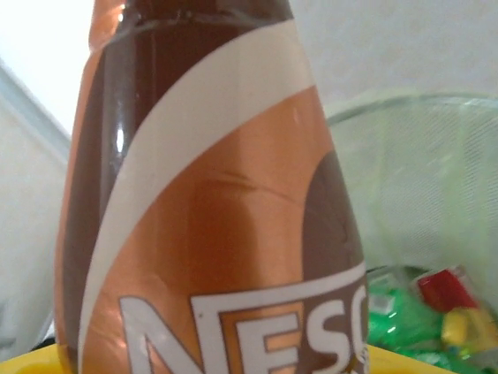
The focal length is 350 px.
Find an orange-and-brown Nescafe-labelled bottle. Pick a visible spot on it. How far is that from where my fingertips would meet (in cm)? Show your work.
Where the fingertips would meet: pixel (221, 349), depth: about 9.3 cm
Orange-and-brown Nescafe-labelled bottle: pixel (212, 289), depth: about 5.6 cm
Forward = object depth - fingertip depth = 5.6 - 9.3 = -3.7 cm
Right of the fingertips: about -0.2 cm
Down from the fingertips: about -2.4 cm
Distance = sqrt(forward^2 + right^2 + down^2) = sqrt((-3.7)^2 + (-0.2)^2 + (-2.4)^2) = 4.4 cm
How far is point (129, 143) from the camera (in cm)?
6.1
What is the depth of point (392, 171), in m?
0.353
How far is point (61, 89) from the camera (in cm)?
69.3
